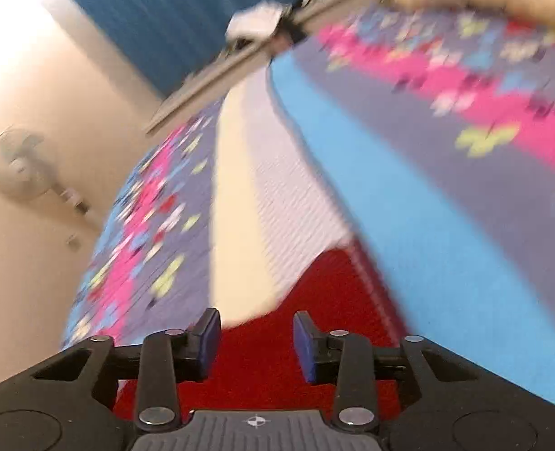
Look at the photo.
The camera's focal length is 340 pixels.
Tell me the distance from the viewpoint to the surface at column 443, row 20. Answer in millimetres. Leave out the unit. 682
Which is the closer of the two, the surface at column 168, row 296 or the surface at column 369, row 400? surface at column 369, row 400
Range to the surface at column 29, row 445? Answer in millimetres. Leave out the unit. 36
